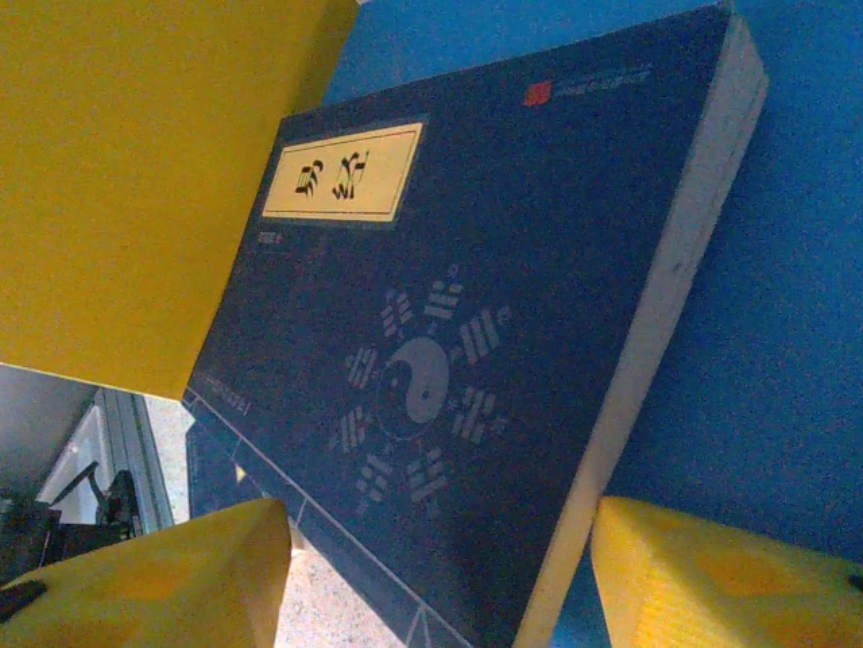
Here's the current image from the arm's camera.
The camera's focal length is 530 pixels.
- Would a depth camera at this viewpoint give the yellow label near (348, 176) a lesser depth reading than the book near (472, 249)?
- No.
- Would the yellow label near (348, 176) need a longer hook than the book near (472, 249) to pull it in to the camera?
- Yes.
